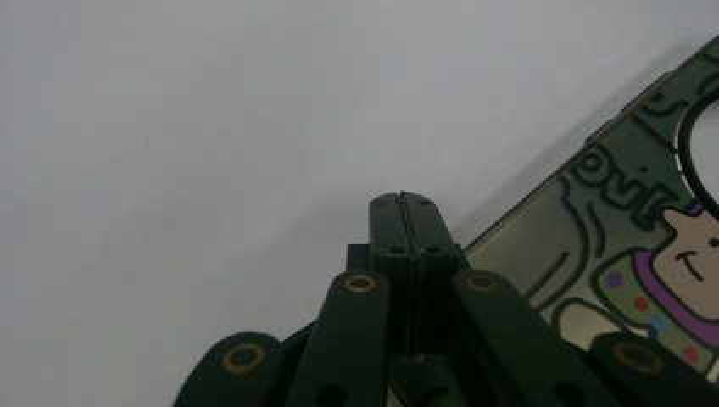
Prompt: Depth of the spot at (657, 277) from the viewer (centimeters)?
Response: approximately 9.3 centimeters

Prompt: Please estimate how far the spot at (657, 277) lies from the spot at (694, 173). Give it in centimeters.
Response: approximately 3.2 centimeters

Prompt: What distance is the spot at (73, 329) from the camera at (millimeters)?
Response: approximately 112 millimeters

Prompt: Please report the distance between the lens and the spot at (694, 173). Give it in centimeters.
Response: approximately 10.1 centimeters

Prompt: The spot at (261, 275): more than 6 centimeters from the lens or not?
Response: yep

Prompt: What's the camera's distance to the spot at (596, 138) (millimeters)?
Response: approximately 120 millimeters

